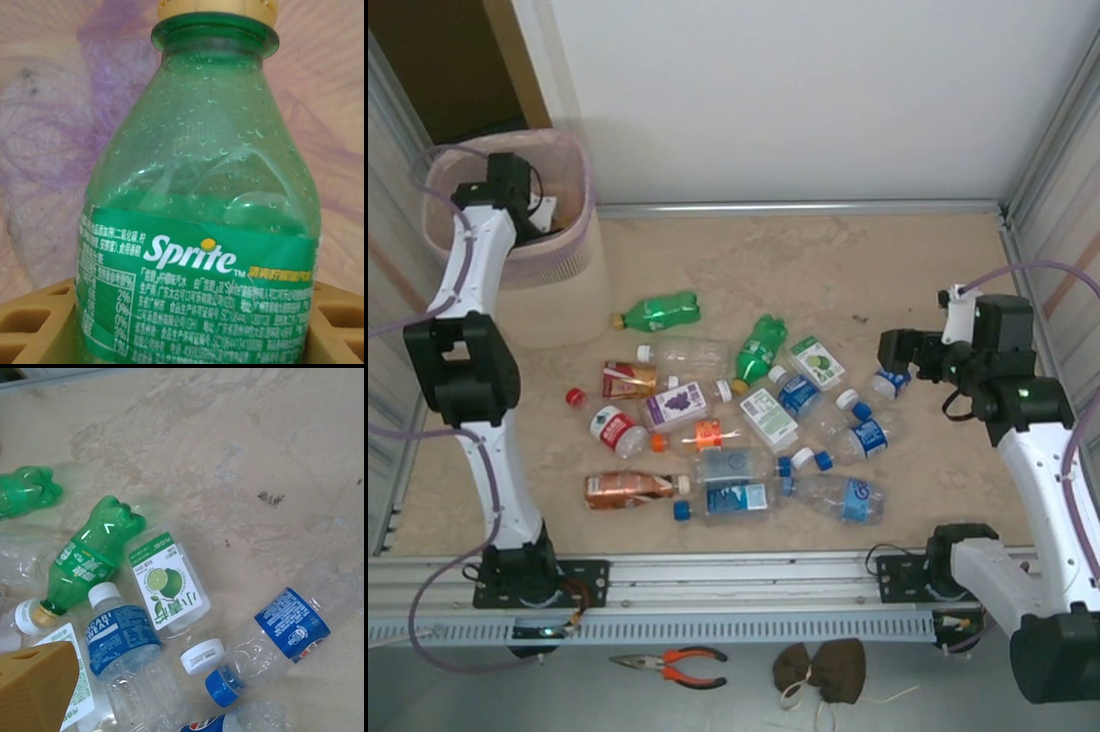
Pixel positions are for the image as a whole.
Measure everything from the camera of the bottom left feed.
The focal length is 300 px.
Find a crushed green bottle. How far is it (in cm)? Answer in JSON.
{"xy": [89, 558], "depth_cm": 32.0}
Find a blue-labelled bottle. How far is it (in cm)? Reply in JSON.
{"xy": [287, 633], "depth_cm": 23.8}
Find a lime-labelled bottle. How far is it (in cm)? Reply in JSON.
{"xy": [165, 584], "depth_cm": 29.9}
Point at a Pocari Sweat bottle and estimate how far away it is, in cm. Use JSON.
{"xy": [123, 645], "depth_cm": 26.4}
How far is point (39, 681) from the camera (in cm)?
7.7
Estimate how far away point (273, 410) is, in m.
0.403
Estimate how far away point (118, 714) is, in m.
0.246
